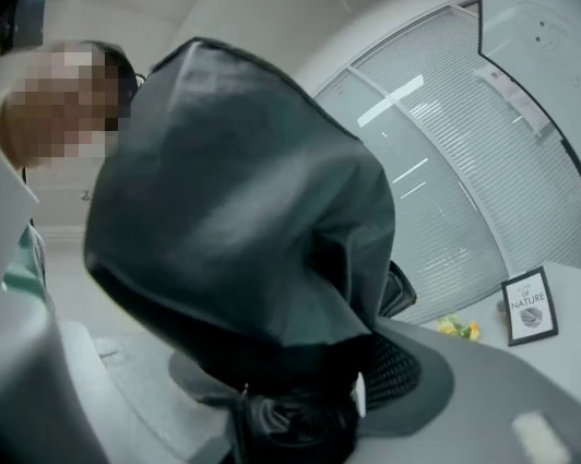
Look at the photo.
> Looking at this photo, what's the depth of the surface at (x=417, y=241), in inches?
26.3 in.
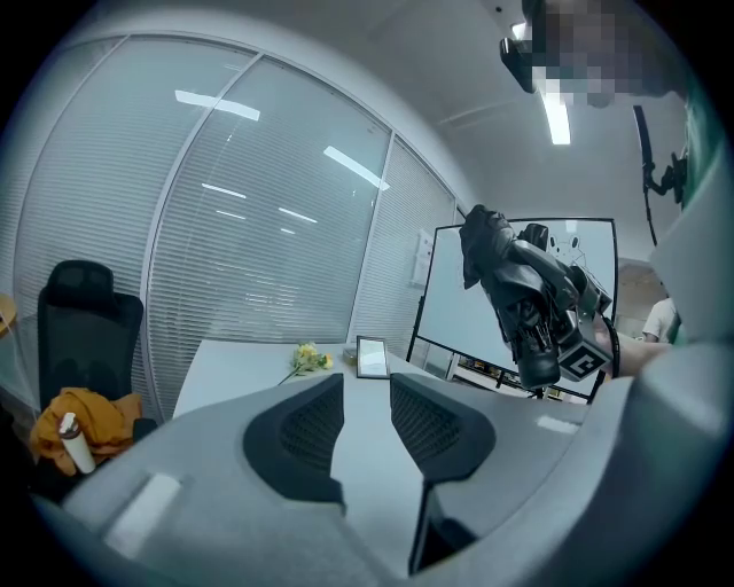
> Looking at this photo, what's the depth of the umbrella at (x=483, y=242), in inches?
8.4 in.
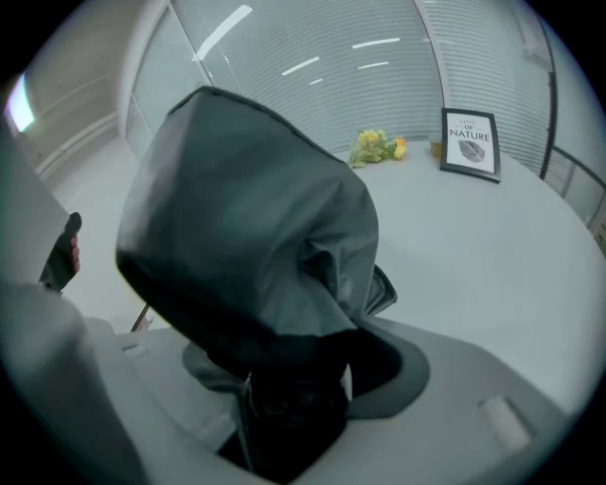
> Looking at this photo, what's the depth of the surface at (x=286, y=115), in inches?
23.4 in.
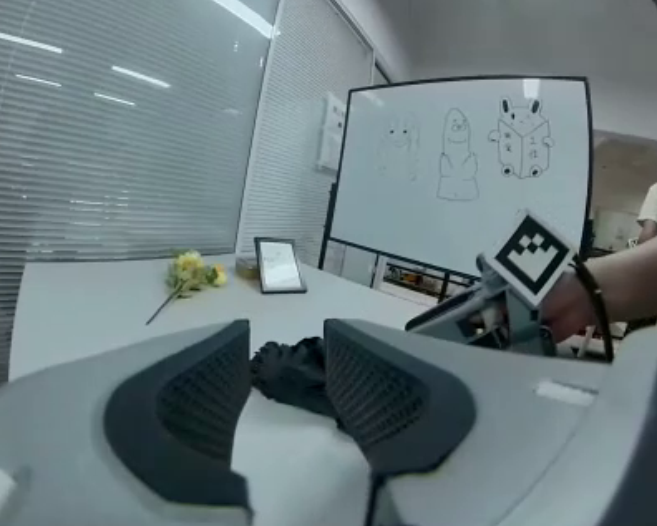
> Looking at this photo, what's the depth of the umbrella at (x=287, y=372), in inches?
13.5 in.
